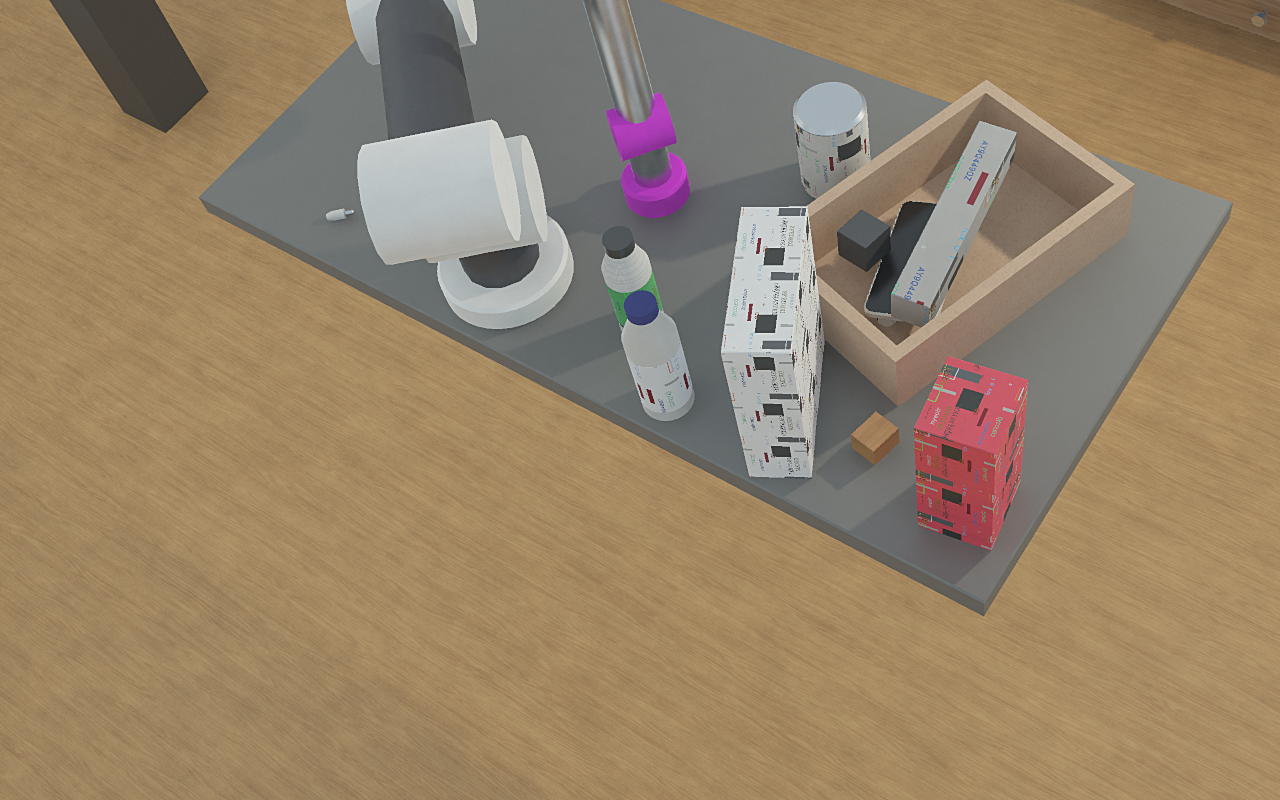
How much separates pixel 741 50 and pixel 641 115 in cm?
27.4

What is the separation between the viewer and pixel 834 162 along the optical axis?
1.472 metres

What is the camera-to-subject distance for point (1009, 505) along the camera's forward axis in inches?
50.94

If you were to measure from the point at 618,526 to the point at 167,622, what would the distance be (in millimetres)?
793

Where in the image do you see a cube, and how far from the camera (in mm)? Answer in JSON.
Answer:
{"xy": [864, 240], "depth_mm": 1409}

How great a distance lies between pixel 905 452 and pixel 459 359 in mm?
1455

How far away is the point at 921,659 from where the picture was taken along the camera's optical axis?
86.67 inches

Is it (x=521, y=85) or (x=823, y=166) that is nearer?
(x=823, y=166)

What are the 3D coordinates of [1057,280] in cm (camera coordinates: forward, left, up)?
(141.1, -40.7, 11.6)

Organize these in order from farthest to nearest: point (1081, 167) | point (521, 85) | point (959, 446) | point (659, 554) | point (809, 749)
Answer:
point (659, 554) → point (809, 749) → point (521, 85) → point (1081, 167) → point (959, 446)

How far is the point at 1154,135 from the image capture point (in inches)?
105.25

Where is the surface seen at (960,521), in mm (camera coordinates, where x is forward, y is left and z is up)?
(1261, -279, -106)

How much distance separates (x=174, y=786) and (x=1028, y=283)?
5.323 feet

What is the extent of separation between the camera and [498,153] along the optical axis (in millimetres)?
1264

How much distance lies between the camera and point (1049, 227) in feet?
4.781

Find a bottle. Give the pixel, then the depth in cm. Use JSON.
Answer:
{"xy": [625, 269], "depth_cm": 139.0}

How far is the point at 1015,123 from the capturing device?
4.801 feet

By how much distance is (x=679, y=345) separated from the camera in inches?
53.03
